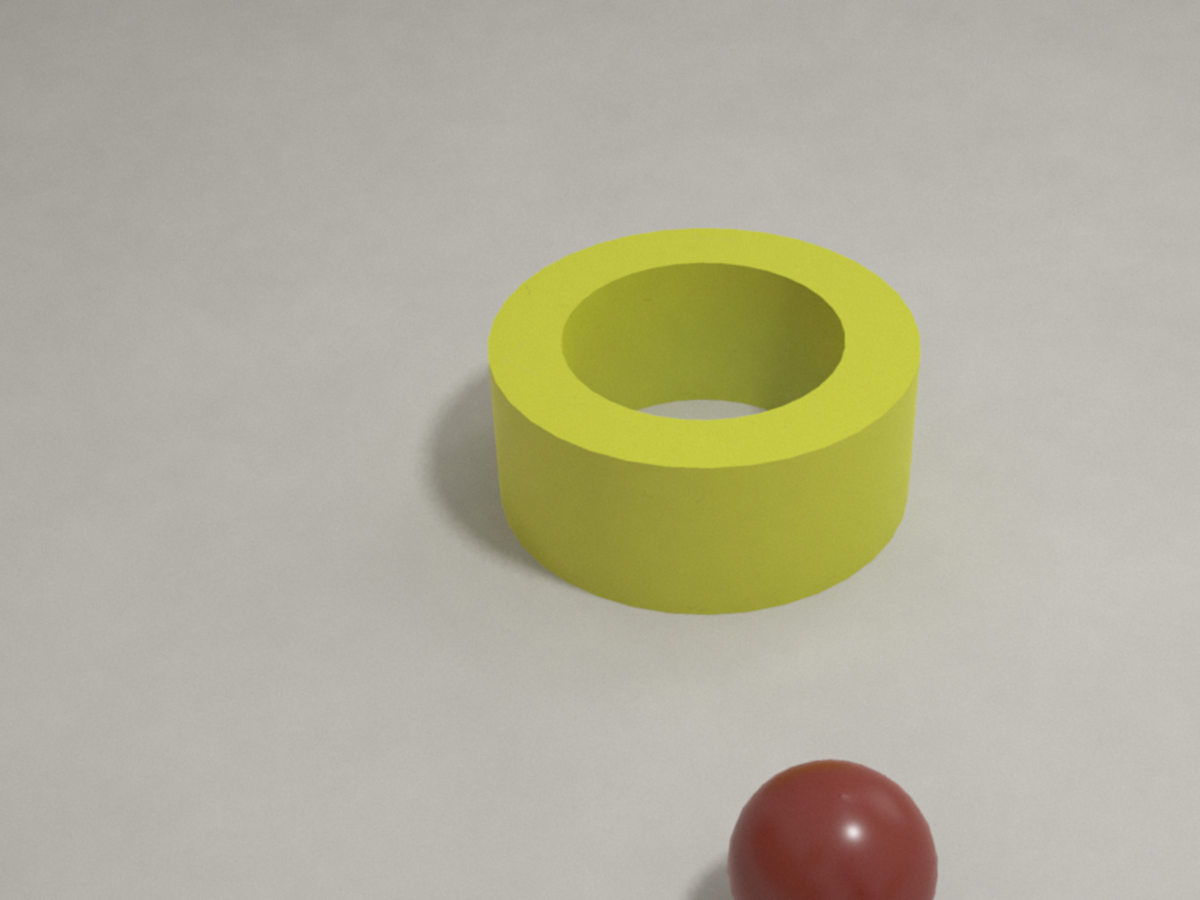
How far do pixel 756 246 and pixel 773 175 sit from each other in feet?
0.46

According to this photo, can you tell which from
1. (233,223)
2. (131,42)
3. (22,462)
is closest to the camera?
(22,462)

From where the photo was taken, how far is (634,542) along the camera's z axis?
445mm

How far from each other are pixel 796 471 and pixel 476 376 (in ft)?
0.48

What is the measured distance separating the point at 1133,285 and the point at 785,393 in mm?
137

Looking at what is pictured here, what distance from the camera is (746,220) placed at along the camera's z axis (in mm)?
616

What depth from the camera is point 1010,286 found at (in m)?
0.58

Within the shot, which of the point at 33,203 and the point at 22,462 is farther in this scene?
the point at 33,203

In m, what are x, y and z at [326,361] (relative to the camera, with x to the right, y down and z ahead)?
(-0.086, -0.028, 0.555)

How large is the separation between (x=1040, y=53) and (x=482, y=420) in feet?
1.06

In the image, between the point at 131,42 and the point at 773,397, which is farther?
the point at 131,42

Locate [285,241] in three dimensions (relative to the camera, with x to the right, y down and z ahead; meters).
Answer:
(-0.110, -0.073, 0.616)

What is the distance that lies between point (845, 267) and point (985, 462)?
0.07 metres

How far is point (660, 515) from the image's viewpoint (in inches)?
17.21

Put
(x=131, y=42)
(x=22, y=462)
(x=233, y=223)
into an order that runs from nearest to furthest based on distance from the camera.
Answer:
(x=22, y=462) < (x=233, y=223) < (x=131, y=42)

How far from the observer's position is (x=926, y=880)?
34.9 cm

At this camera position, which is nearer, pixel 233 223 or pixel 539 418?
pixel 539 418

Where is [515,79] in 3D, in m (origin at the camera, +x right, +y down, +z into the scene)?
(-0.034, -0.150, 0.713)

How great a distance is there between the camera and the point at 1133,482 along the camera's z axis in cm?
49.2

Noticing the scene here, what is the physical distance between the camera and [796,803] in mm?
350

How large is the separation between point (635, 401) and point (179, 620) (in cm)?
14.9

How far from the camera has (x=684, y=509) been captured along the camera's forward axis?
1.426 feet

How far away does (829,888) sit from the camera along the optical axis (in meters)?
0.34
